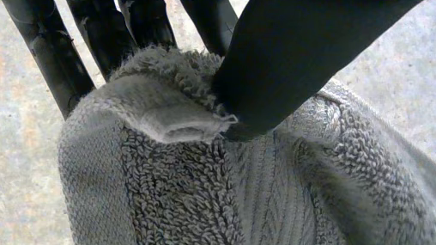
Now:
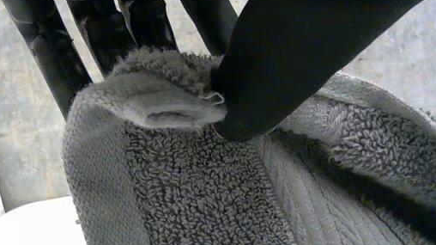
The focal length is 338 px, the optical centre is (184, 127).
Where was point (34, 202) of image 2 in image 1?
out of view
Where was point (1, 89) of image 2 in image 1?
out of view
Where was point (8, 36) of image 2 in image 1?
out of view
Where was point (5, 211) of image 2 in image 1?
out of view
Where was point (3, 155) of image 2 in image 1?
out of view
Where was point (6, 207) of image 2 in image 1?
out of view
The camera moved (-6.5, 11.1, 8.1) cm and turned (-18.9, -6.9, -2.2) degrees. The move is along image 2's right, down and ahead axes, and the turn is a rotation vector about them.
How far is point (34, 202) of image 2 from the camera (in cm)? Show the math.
Match in image 1: out of view, so can't triangulate
Depth by eye ≈ 63.7 cm
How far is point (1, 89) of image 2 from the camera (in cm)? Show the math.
Match in image 1: out of view, so can't triangulate
Depth by eye ≈ 59.8 cm
